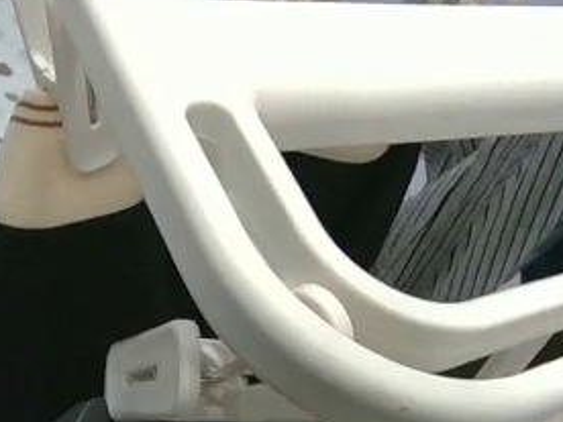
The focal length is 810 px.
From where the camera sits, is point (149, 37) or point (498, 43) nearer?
point (149, 37)

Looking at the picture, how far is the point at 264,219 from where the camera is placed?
0.113 meters

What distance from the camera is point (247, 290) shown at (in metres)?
0.097

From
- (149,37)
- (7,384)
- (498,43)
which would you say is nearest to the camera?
(149,37)

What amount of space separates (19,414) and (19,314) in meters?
0.042

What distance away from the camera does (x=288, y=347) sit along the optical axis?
0.312ft

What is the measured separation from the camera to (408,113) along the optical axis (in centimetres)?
15.1

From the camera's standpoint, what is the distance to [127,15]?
0.122 metres

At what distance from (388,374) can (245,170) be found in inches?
1.44

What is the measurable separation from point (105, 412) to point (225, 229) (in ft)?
0.177

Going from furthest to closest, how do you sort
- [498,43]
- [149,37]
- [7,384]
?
[7,384], [498,43], [149,37]

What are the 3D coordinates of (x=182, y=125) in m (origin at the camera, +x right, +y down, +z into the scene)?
(-0.014, -0.012, 0.113)

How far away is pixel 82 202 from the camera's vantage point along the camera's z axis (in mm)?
205

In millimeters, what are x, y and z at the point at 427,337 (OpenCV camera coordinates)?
(20, 18, 111)

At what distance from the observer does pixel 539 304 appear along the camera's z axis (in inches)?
4.89

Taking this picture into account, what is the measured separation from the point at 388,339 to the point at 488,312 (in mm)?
18

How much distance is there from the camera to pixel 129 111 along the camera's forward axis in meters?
0.114

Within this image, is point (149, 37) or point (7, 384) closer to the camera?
point (149, 37)

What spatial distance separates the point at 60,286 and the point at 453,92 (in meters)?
0.125

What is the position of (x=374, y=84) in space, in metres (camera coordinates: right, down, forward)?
(0.016, -0.022, 0.146)

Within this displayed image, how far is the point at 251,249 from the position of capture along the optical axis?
102 millimetres

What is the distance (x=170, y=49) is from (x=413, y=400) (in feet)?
0.204
